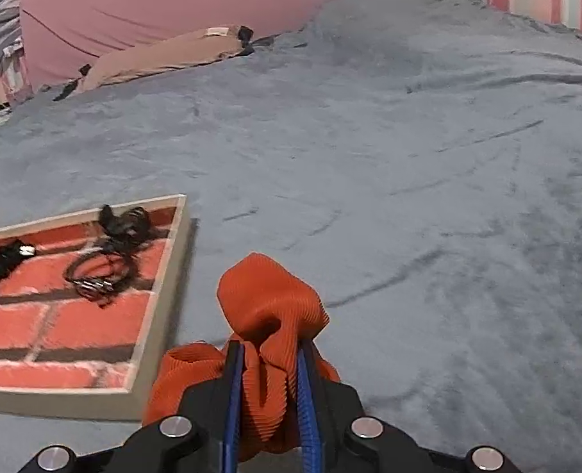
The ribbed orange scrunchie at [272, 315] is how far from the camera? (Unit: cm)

11.2 cm

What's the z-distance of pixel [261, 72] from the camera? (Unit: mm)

1035 mm

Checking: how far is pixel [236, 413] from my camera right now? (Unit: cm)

7.9 cm

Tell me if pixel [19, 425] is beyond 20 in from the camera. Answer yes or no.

No

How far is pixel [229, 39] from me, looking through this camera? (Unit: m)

1.495 m

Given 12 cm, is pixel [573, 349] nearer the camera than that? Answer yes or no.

No

